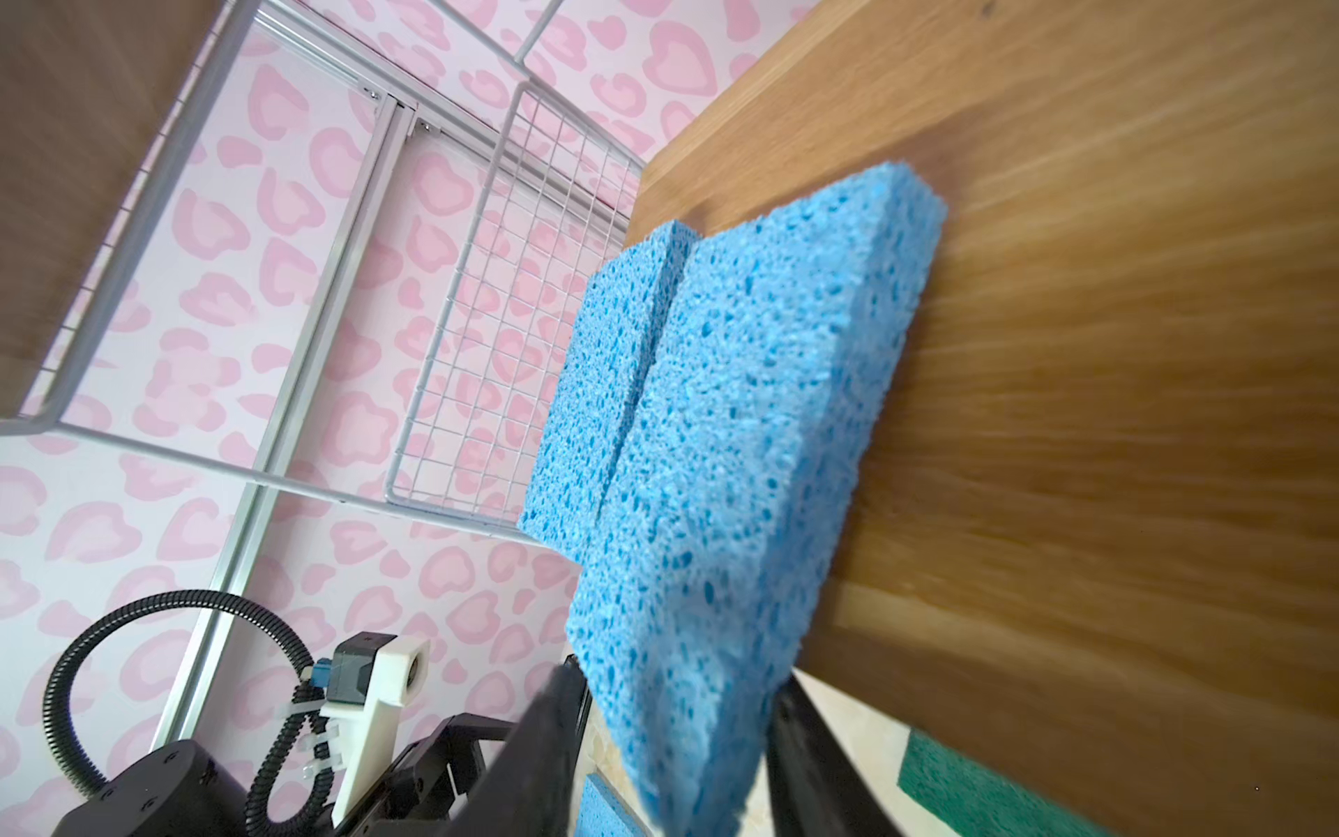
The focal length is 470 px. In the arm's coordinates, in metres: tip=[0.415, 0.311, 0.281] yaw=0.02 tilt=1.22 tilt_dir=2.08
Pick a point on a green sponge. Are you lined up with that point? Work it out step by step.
Green sponge: pixel (983, 806)
Where the gripper would land if lowered straight down: (667, 687)
Gap right in the image ≈ -0.057 m, after correcting for the viewing angle (in raw pixels, the point is right of the landing spot)
Gap up in the image ≈ -0.045 m
Image right, in the arm's axes = (cos(yaw), sin(yaw)) = (cos(0.02), sin(0.02)) = (1.000, 0.020)
Image up, in the arm's axes = (-sin(yaw), cos(yaw)) = (-0.020, 1.000)
Move = gap right × image right + gap up × image up = -0.057 × (1.000, 0.020) + (-0.045) × (-0.020, 1.000) = (-0.056, -0.046) m
Target = tip + move = (0.415, 0.311) + (-0.056, -0.046) = (0.359, 0.265) m
Length of the move = √((-0.056)² + (-0.046)²) = 0.072 m
Lined up (within 0.02 m)? 0.072 ≥ 0.02, so no
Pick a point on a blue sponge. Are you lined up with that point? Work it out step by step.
Blue sponge: pixel (621, 318)
Where the gripper would land if lowered straight down: (667, 687)
Gap right in the image ≈ -0.037 m
Gap up in the image ≈ 0.119 m
Image right, in the arm's axes = (cos(yaw), sin(yaw)) = (cos(0.02), sin(0.02)) = (1.000, 0.020)
Image up, in the arm's axes = (-sin(yaw), cos(yaw)) = (-0.020, 1.000)
Move = gap right × image right + gap up × image up = -0.037 × (1.000, 0.020) + 0.119 × (-0.020, 1.000) = (-0.039, 0.118) m
Target = tip + move = (0.415, 0.311) + (-0.039, 0.118) = (0.376, 0.429) m
Length of the move = √((-0.039)² + 0.118²) = 0.124 m
Lined up (within 0.02 m)? 0.124 ≥ 0.02, so no
